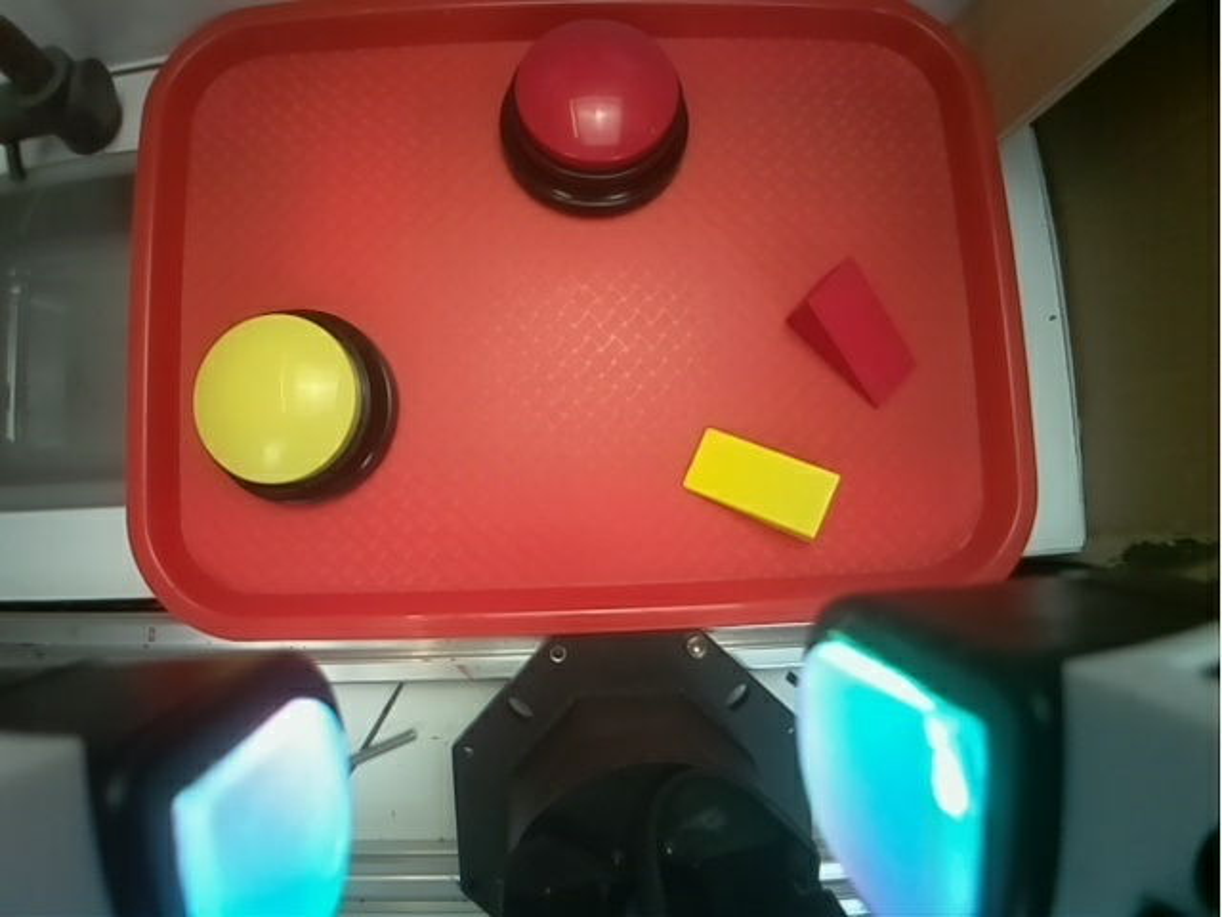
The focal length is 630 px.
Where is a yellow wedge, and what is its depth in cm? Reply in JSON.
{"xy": [760, 482], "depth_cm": 27.6}
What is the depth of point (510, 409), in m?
0.293
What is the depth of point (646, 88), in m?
0.266
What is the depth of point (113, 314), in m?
0.309
